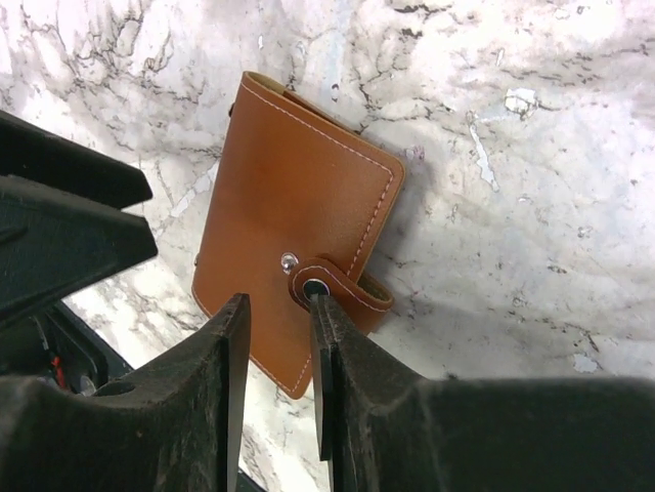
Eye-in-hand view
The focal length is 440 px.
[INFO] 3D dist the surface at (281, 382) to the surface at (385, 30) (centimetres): 13.3
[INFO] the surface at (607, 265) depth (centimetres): 11.7
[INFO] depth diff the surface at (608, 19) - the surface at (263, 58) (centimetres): -6.4
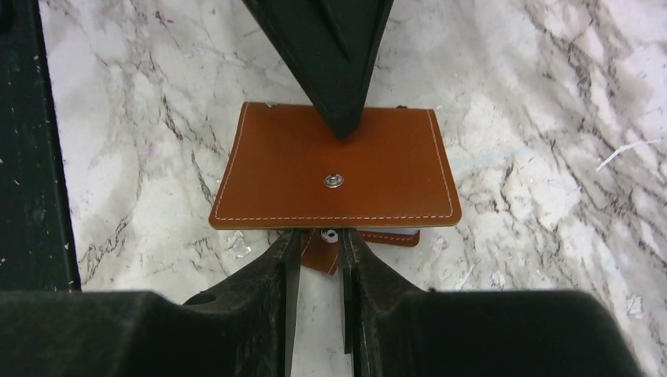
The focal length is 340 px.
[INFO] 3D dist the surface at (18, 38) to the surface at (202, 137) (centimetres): 14.3
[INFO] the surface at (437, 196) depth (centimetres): 14.3
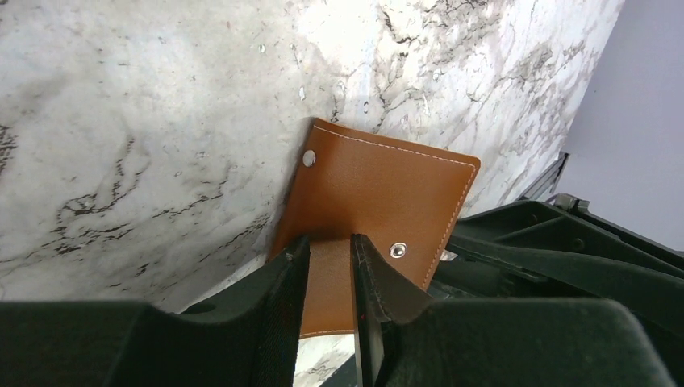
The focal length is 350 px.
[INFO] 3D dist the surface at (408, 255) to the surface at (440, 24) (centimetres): 11.7
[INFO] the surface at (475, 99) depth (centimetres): 24.9
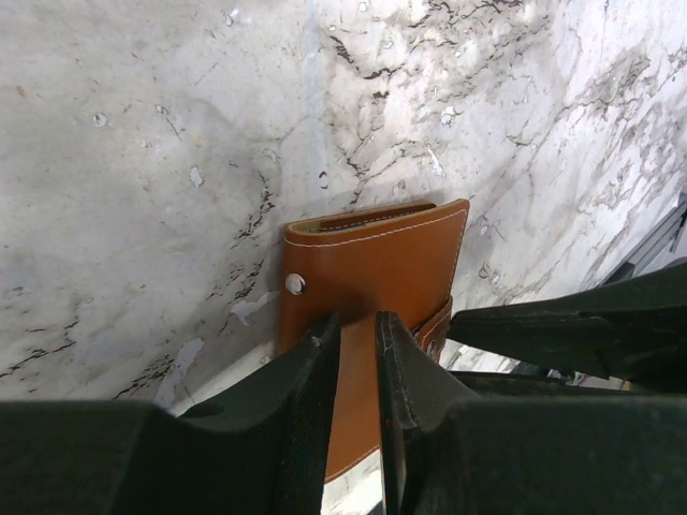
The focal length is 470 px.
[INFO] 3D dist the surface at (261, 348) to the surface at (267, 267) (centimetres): 2.8
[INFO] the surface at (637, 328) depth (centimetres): 14.2
